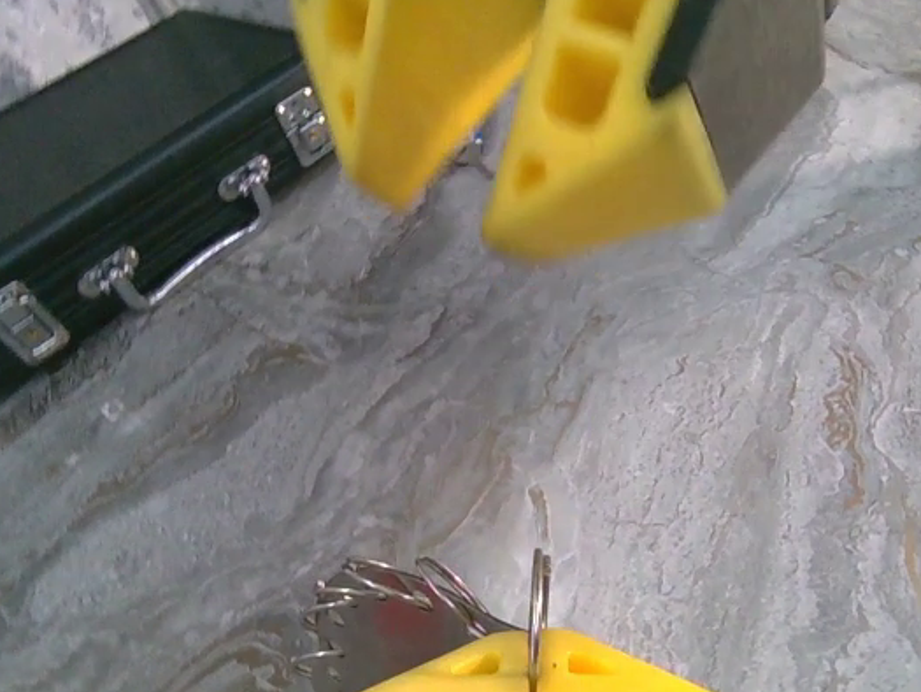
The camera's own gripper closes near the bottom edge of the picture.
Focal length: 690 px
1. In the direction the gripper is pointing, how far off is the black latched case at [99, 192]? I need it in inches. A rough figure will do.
~12 in
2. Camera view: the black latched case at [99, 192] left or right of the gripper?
left
